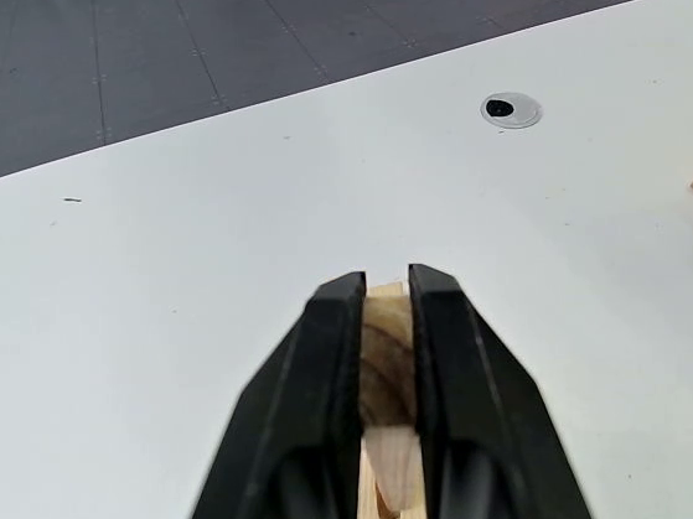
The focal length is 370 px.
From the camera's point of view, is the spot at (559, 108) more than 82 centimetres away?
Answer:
no
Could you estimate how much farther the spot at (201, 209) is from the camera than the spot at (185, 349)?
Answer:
7.7 centimetres
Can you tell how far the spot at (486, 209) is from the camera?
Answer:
30.9 centimetres
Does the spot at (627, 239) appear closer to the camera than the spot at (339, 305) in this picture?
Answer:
no
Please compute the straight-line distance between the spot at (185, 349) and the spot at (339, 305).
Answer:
22.0 centimetres
